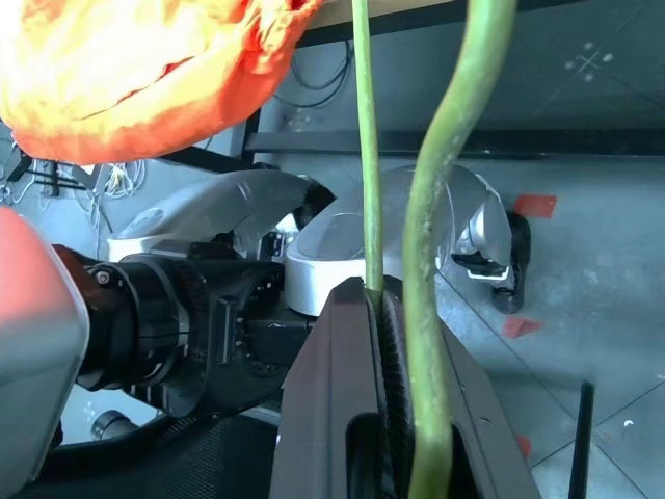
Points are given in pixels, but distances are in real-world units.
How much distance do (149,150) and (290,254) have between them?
15.2 centimetres

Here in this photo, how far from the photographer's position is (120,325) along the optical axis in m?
0.24

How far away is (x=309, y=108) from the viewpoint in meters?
1.11

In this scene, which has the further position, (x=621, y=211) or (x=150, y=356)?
(x=621, y=211)

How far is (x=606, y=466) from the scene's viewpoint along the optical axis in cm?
70.2

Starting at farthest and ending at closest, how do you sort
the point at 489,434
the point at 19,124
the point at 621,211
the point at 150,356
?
the point at 621,211 → the point at 19,124 → the point at 150,356 → the point at 489,434

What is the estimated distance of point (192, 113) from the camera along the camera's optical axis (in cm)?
28.4

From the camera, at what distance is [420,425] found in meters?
0.06

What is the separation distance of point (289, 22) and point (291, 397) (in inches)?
8.57

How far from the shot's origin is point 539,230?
76.9 centimetres

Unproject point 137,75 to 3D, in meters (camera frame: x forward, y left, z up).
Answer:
(0.281, 0.132, 0.121)

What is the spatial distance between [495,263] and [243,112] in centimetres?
44.1

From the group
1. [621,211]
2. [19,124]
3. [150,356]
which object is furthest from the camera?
[621,211]

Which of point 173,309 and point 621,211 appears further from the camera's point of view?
point 621,211

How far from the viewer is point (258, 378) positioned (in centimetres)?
30.0

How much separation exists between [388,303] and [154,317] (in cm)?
21.0

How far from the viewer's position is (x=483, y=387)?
0.07 m

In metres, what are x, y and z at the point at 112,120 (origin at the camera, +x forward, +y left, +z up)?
(0.313, 0.166, 0.100)

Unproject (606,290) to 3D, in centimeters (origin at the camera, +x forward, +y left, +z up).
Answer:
(71.0, -48.5, -7.1)

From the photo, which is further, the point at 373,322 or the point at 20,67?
the point at 20,67

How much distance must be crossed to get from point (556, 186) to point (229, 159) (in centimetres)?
71.5

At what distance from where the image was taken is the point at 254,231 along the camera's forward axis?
533 mm

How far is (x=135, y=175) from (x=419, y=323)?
1679 millimetres
